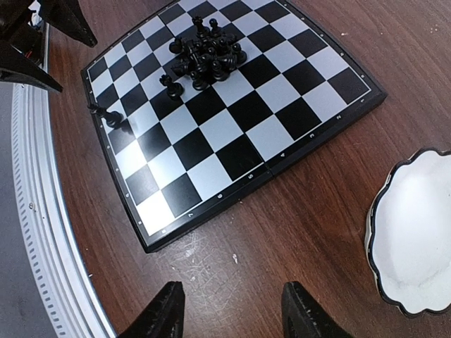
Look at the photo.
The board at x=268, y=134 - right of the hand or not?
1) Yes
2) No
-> 1
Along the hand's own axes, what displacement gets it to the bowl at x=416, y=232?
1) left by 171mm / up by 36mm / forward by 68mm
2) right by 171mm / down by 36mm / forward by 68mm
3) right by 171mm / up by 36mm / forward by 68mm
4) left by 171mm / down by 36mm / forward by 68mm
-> 2
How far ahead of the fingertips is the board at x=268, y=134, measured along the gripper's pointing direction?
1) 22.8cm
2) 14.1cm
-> 2
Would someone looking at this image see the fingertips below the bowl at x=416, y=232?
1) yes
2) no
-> 1
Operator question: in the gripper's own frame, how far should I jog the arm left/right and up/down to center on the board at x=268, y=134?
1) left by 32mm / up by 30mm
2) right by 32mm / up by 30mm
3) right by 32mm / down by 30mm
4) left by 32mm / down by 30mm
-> 2
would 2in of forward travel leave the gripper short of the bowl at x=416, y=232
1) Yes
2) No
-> 1
